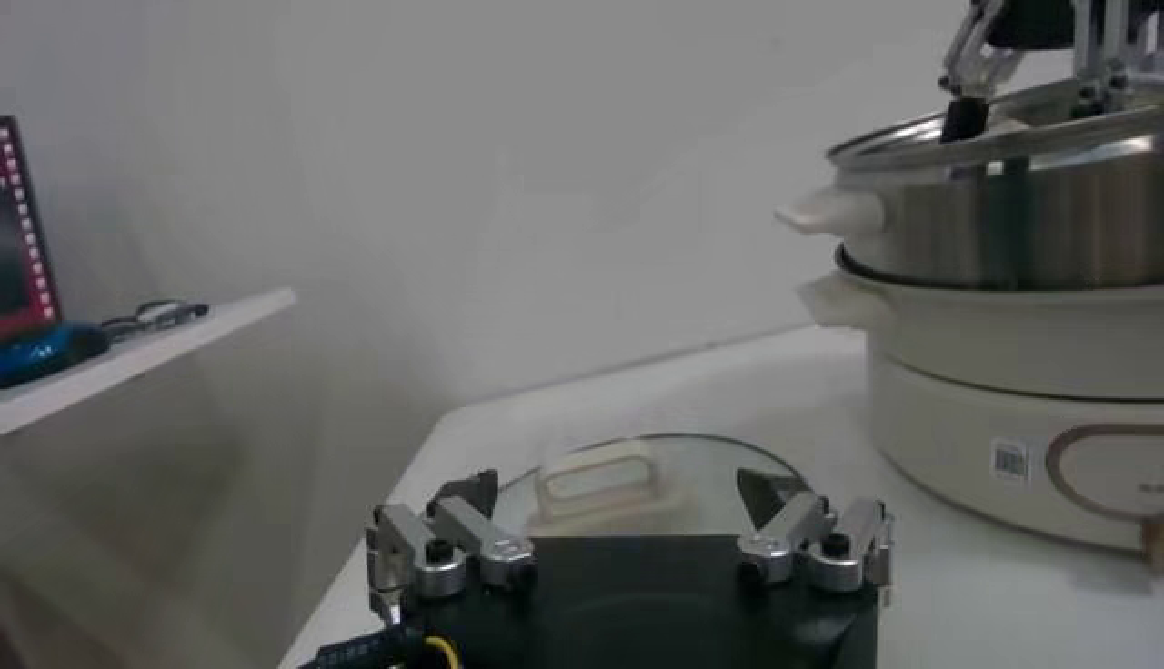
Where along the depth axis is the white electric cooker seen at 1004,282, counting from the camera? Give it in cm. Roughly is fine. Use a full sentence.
Measured from the camera, the white electric cooker seen at 1004,282 is 28 cm away.
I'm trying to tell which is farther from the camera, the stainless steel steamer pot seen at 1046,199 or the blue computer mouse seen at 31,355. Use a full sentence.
When the stainless steel steamer pot seen at 1046,199 and the blue computer mouse seen at 31,355 are compared by camera distance, the farther is the blue computer mouse.
